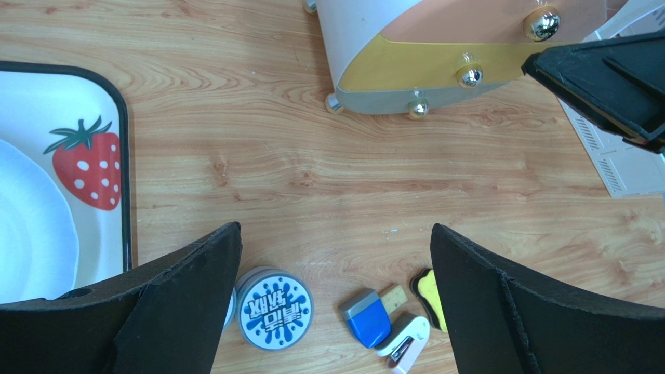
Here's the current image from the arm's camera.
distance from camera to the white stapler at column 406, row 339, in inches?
Approx. 14.4 inches.
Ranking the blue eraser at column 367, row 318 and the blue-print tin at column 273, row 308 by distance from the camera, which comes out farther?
The blue eraser.
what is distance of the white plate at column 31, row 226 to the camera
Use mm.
Approx. 254 millimetres.
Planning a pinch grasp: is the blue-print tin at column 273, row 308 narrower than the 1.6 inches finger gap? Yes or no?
No.
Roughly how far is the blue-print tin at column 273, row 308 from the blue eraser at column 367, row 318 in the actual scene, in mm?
Approx. 122 millimetres.
